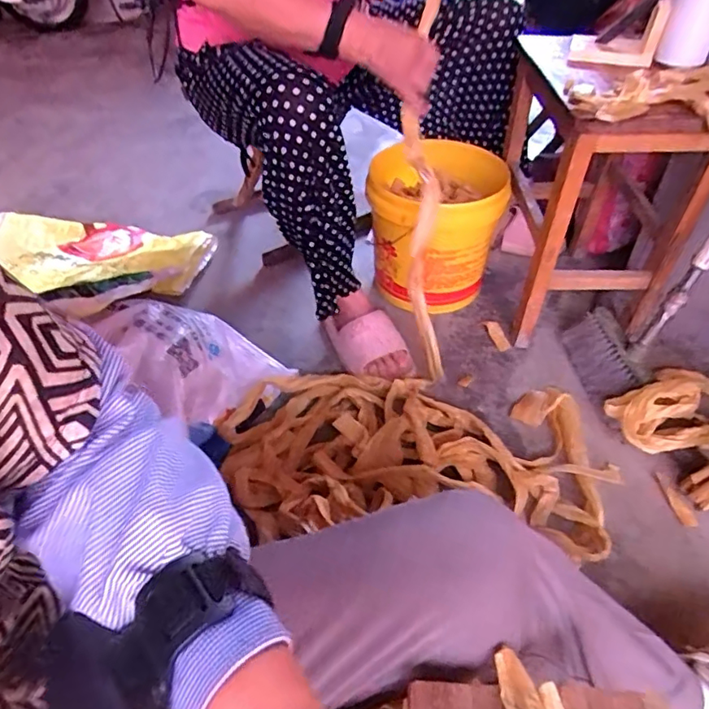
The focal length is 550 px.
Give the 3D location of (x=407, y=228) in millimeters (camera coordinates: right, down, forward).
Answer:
(91, -215, 931)

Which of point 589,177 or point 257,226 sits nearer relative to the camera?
point 589,177

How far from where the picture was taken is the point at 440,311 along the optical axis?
1.067m

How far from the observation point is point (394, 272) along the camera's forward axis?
1027 mm

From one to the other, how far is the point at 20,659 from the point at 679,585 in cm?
72.4

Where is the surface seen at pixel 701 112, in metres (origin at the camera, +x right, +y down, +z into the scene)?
(0.430, -0.300, 0.678)

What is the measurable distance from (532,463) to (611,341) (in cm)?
26.3

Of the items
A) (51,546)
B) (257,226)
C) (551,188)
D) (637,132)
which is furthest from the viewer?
(257,226)

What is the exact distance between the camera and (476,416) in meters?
0.867

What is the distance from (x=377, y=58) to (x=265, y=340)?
1.666 ft

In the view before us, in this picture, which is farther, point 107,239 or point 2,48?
point 2,48

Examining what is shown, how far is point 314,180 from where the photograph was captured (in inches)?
28.63

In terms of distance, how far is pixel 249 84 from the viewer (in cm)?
71.0

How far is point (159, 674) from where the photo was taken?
0.730 ft

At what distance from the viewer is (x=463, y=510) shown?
1.198ft

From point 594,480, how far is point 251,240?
82.7 centimetres

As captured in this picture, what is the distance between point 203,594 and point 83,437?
0.318 feet

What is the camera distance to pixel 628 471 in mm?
802

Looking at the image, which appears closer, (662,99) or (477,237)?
(662,99)

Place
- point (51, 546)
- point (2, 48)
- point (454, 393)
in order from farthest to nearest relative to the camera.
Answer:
point (2, 48) → point (454, 393) → point (51, 546)

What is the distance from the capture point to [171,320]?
739mm

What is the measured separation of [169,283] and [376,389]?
48.4 cm

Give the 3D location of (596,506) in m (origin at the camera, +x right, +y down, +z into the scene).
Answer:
(0.323, 0.204, 0.730)
